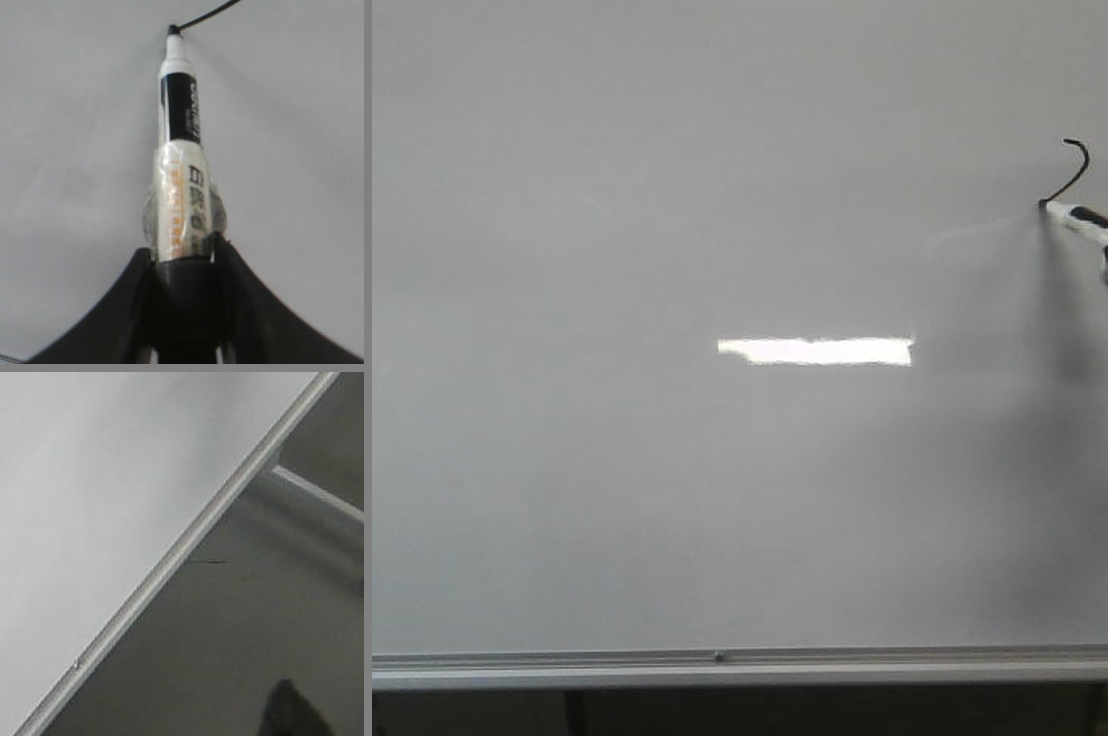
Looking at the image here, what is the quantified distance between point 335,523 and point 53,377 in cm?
102.0

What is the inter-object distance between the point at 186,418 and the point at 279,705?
42.6cm

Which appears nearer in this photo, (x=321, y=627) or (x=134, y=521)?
(x=134, y=521)

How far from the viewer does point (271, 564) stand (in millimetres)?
1349

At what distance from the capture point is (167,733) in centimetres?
118.3

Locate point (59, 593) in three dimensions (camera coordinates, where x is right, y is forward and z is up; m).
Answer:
(-0.077, 0.476, -0.025)

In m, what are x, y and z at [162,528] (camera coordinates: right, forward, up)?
(-0.014, 0.536, 0.018)

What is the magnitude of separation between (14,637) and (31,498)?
0.086m

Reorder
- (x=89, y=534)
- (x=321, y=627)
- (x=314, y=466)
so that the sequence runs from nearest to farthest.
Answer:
1. (x=89, y=534)
2. (x=321, y=627)
3. (x=314, y=466)

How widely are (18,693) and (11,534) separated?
104 mm

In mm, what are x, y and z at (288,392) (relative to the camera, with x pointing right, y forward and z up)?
(79, 609, 122)

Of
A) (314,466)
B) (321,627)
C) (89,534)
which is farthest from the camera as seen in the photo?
(314,466)

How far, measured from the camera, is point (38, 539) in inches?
17.81

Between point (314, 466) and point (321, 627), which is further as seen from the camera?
point (314, 466)

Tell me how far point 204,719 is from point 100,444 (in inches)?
31.51

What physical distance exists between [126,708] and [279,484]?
46.6 cm

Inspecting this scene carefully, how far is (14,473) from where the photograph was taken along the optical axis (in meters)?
0.428

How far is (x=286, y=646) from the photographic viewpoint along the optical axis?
127.5 centimetres

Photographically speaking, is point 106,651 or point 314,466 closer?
point 106,651

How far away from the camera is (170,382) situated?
50.6 centimetres

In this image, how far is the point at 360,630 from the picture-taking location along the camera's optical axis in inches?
51.25

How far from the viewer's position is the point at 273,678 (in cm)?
124.4

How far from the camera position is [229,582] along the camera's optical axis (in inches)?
52.11
